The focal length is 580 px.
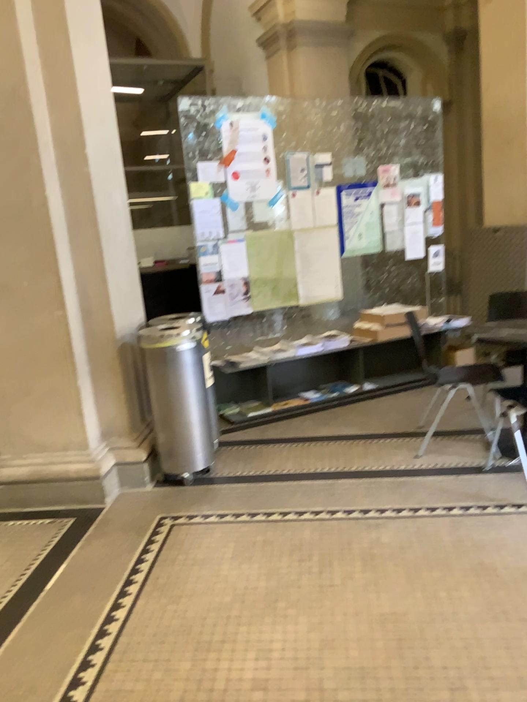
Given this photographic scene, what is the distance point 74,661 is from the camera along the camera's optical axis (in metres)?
2.02

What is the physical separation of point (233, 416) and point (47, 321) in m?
1.70

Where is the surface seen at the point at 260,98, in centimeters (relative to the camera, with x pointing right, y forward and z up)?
(-3, 457, 197)

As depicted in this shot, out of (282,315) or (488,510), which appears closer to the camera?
(488,510)

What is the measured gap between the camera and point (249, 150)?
14.7 ft

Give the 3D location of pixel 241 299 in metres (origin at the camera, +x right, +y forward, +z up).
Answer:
(-0.18, 4.66, 0.40)

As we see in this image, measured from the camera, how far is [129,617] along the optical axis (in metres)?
2.24

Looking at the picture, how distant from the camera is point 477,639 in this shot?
195 centimetres

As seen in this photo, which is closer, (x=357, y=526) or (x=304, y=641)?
(x=304, y=641)

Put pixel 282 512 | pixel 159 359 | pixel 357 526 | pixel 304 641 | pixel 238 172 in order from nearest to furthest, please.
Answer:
pixel 304 641 → pixel 357 526 → pixel 282 512 → pixel 159 359 → pixel 238 172

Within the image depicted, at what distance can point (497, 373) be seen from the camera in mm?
3316

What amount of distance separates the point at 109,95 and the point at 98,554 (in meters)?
2.62

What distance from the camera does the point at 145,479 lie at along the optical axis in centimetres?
342

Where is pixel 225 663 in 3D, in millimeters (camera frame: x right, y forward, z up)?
(-132, 1941, -1049)

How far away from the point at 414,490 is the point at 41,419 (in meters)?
2.08

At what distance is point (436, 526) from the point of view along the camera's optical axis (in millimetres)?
2668

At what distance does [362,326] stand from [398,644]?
318 centimetres

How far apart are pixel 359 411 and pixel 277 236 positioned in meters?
1.55

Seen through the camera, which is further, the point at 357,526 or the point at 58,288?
the point at 58,288

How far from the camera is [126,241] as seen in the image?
3.56 metres

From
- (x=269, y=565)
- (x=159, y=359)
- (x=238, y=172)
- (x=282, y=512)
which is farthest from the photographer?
(x=238, y=172)

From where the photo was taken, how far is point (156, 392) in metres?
3.28

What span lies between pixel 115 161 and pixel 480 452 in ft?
9.19
